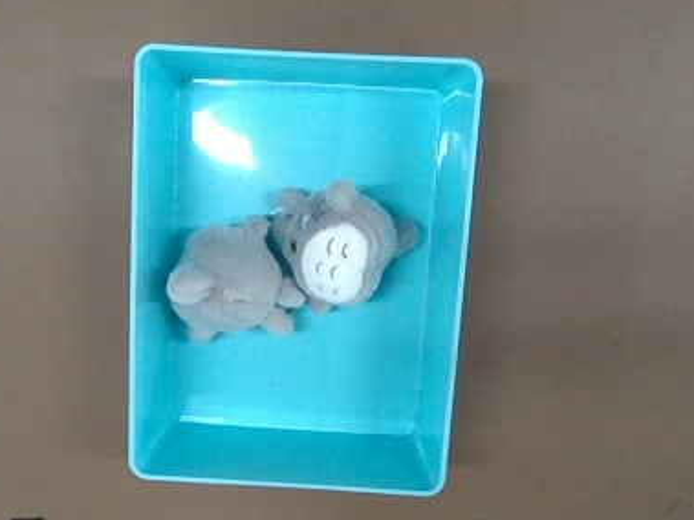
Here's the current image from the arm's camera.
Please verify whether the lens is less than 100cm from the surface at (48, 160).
yes
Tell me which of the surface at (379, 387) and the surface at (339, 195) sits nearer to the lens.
surface at (339, 195)
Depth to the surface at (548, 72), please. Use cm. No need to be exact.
60
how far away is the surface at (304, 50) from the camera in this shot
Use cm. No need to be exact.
59
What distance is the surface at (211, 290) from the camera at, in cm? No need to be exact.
53
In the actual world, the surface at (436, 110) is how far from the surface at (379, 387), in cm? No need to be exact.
24
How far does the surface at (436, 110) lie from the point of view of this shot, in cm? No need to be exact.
60
